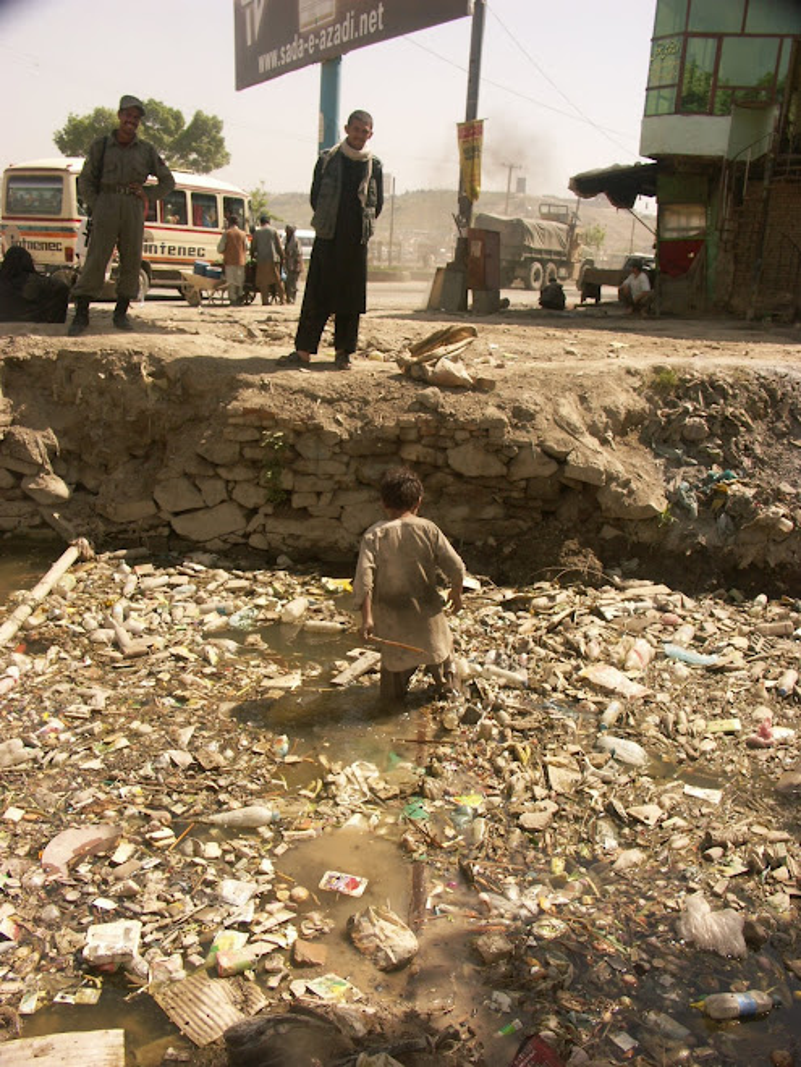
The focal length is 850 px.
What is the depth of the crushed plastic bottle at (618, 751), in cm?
378.7
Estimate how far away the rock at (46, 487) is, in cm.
605.9
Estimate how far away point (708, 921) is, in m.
2.750
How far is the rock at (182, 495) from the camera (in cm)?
599.2
